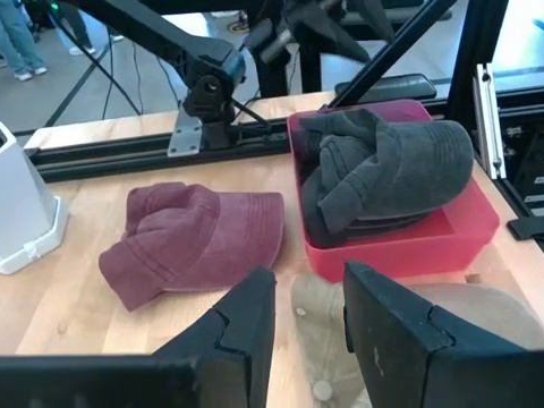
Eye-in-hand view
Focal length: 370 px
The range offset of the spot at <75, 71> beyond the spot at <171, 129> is 266.4 cm.
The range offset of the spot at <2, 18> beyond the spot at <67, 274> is 246.3 cm.
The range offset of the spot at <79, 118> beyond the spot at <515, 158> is 207.4 cm.
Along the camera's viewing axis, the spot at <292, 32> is 36.3 cm out.
